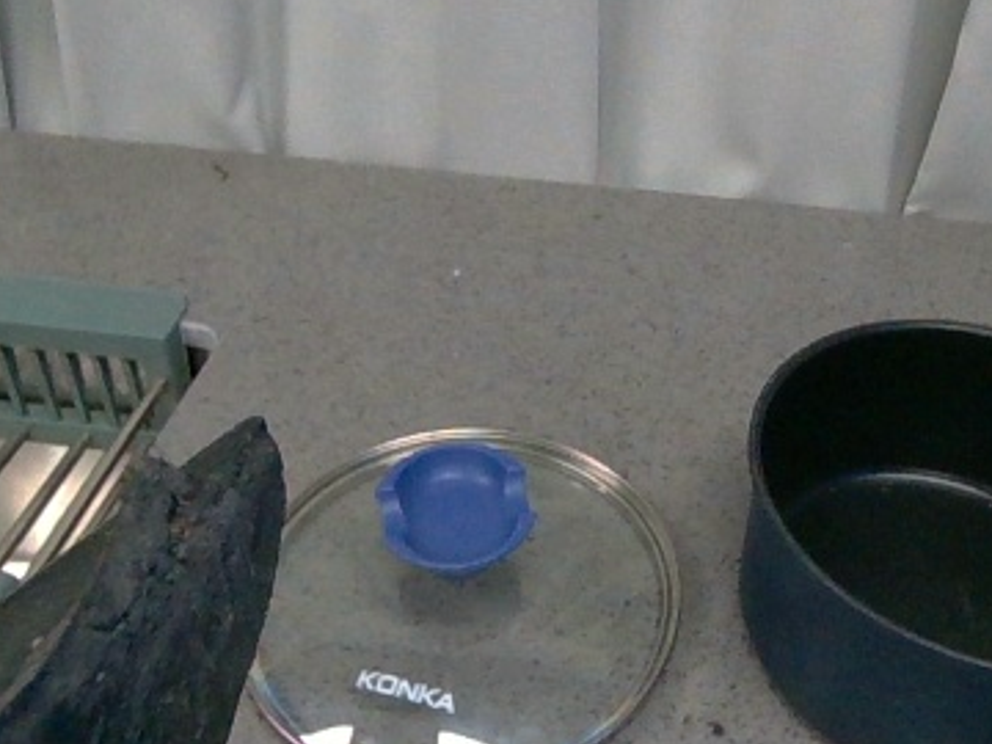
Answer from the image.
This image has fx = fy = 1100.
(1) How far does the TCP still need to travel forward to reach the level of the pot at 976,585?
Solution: 24.1 cm
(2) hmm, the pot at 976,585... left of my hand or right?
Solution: Right
